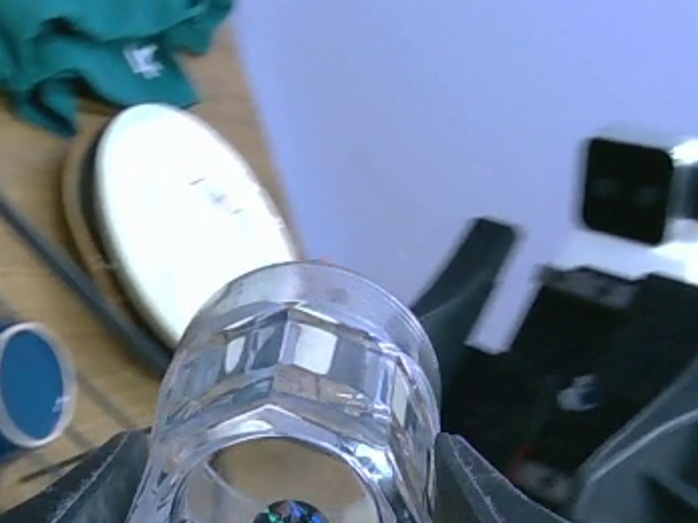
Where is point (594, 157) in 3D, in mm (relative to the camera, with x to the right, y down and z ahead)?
(99, -41, 329)

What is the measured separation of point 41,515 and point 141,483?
0.031 m

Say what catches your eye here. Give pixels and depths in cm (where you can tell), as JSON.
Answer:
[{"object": "clear glass cup", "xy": [282, 389]}, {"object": "cream plates", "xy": [190, 218], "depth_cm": 55.6}]

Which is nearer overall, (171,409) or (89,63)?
(171,409)

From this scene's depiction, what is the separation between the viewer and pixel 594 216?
337 millimetres

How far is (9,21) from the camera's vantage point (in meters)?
0.458

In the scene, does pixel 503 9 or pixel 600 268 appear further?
pixel 503 9

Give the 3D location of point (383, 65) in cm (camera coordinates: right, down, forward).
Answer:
(3.4, -19.9, 84.0)

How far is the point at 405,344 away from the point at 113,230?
13.90 inches

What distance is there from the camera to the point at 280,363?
0.138 m

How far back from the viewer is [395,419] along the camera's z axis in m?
0.137

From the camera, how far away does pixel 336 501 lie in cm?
13.0

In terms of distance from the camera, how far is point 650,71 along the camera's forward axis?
0.736 meters

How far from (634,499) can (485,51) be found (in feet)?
2.086

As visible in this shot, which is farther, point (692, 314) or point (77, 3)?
point (77, 3)

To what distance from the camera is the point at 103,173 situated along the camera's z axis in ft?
1.602

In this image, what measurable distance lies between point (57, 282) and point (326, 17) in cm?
49.4

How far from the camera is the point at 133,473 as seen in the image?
0.128 metres
